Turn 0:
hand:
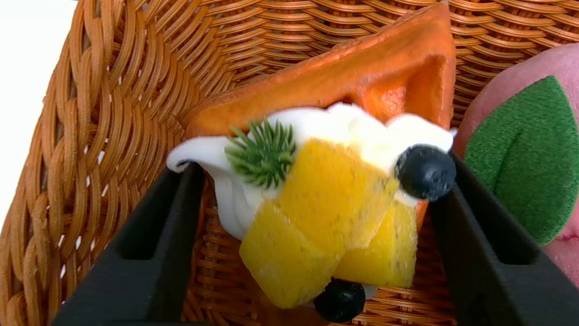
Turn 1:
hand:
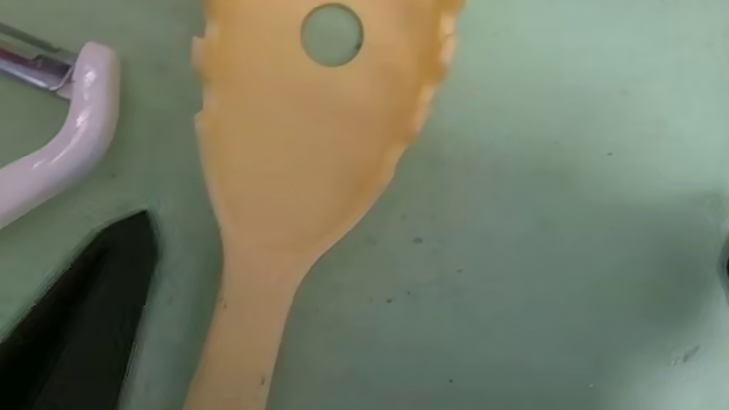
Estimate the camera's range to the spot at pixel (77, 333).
94 mm.
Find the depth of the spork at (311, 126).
114 mm.
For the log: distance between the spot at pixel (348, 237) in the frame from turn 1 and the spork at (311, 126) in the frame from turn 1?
20 mm.
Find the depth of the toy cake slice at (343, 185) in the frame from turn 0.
82 mm.
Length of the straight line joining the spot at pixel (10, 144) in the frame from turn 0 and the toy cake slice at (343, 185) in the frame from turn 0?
185 mm.
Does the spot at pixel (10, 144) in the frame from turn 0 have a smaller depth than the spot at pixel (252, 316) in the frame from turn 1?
No.
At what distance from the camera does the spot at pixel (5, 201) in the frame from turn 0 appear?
172 mm.
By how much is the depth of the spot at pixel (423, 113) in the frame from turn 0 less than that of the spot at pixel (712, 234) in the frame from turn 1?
29 mm.
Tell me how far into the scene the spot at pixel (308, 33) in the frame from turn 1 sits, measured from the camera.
116 mm.
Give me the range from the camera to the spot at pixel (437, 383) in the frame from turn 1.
126 mm.
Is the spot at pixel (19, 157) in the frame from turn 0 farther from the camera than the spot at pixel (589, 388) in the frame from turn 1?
Yes.
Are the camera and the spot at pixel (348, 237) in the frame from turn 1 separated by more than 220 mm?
No.
